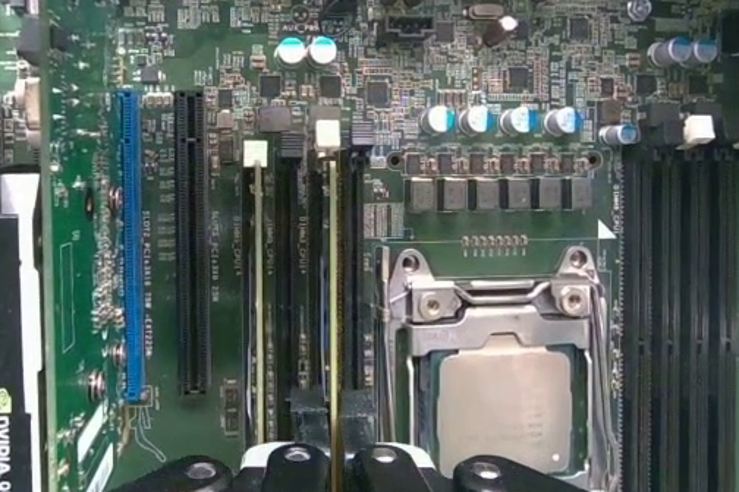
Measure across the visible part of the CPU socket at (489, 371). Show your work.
Real size ≈ 7.5 cm
Opposite edges: (381, 373), (608, 370)
Apparent size = √((608 - 381)² + (373 - 370)²) = 227 px
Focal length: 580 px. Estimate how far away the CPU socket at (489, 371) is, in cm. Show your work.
Distance = focal length × real size / apparent size = 580 × 7.5 / 227 = 19.2 cm
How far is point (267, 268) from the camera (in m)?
0.18
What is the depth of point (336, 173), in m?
0.17
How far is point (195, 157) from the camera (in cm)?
16.8
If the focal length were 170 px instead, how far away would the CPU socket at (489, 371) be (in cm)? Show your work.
Distance = focal length × real size / apparent size = 170 × 7.5 / 227 = 5.6 cm
